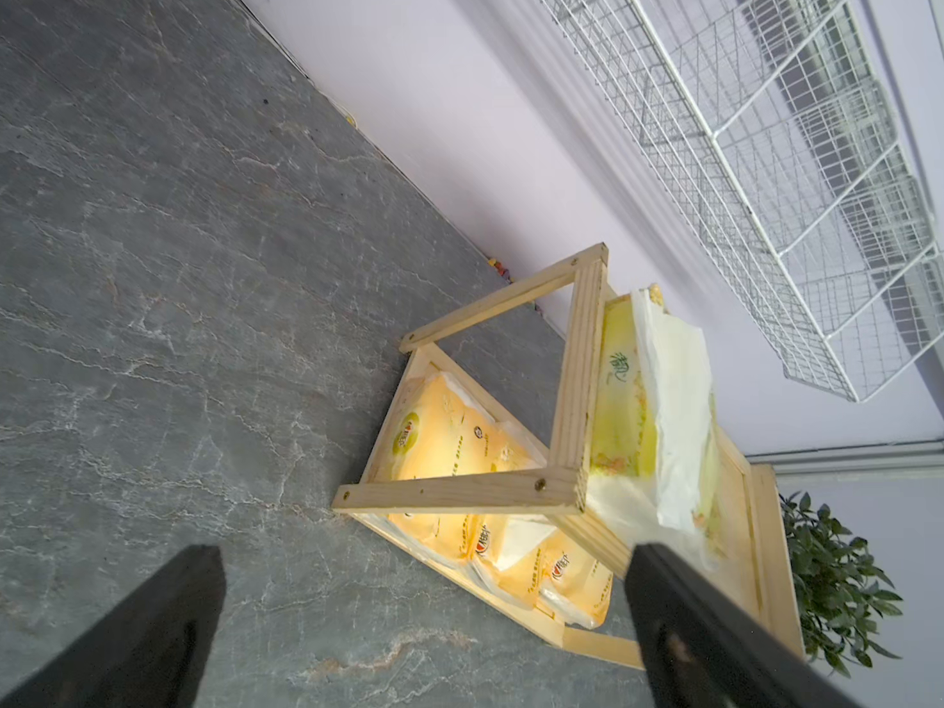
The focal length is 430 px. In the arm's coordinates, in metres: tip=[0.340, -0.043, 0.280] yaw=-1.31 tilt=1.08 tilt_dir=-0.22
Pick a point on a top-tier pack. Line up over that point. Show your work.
Top-tier pack: pixel (618, 403)
Where the gripper would land: (149, 547)
Gap right in the image ≈ 0.151 m
Gap up in the image ≈ 0.063 m
Image right, in the arm's axes = (cos(yaw), sin(yaw)) = (cos(-1.31), sin(-1.31)) = (0.258, -0.966)
Image up, in the arm's axes = (-sin(yaw), cos(yaw)) = (0.966, 0.258)
Move = gap right · image right + gap up · image up = 0.151 · (0.258, -0.966) + 0.063 · (0.966, 0.258) = (0.100, -0.130) m
New position = tip + move = (0.340, -0.043) + (0.100, -0.130) = (0.440, -0.173) m
Distance to move = √(0.100² + (-0.130)²) = 0.164 m
Already lined up (within 0.02 m)? 0.164 ≥ 0.02, so no
